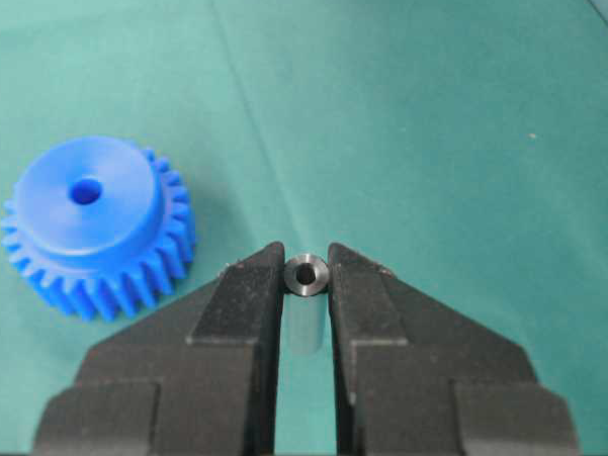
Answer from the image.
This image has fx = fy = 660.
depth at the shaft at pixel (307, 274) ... 5.8 in
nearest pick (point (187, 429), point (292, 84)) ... point (187, 429)
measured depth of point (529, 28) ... 15.2 in
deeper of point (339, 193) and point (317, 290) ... point (339, 193)
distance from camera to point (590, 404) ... 10.7 in
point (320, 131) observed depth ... 13.6 in
